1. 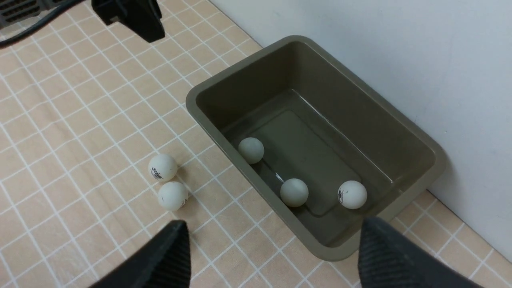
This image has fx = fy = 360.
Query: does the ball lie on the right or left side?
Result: right
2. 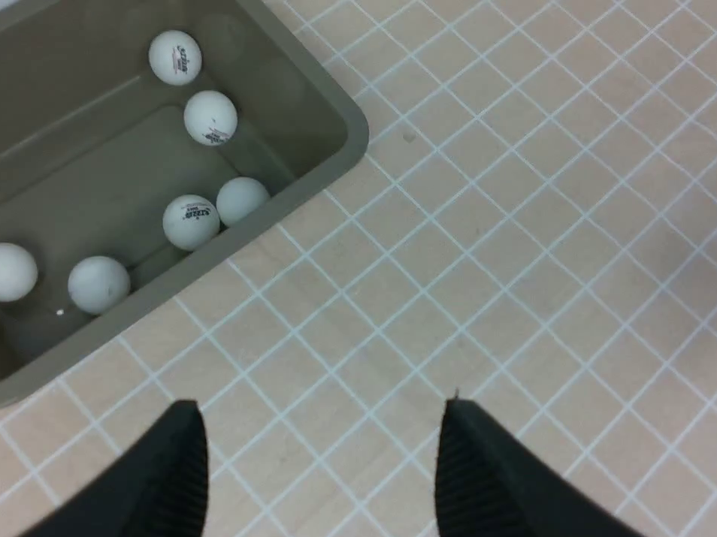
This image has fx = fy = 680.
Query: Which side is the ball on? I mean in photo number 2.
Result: left
